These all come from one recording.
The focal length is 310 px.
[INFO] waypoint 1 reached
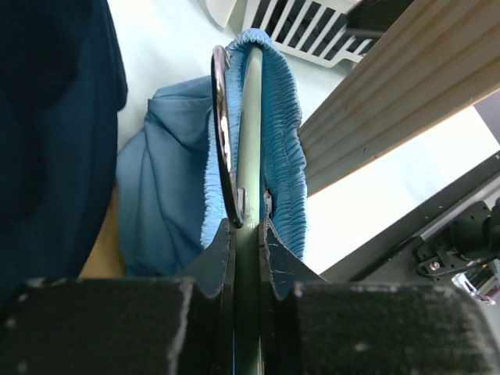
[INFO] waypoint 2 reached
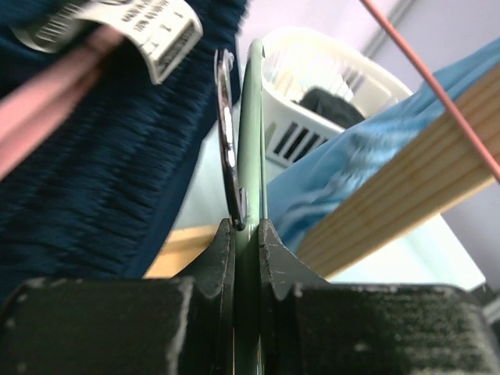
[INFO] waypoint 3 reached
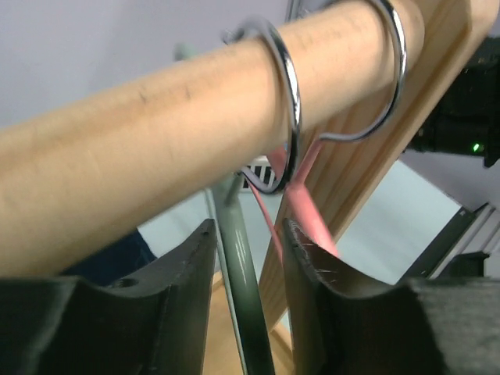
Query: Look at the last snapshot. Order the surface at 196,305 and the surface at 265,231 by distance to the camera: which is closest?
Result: surface at 196,305
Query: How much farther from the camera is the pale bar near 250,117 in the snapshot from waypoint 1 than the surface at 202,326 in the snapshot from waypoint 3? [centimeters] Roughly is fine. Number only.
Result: 5
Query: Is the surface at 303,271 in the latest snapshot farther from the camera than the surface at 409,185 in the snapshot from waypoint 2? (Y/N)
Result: N
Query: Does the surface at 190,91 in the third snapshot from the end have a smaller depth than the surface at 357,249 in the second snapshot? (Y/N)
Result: N
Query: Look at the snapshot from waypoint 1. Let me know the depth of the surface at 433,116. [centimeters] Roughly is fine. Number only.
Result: 13
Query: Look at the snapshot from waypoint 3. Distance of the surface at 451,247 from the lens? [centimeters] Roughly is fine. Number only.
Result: 71
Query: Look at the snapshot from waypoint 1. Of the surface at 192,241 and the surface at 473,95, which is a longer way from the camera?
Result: surface at 192,241
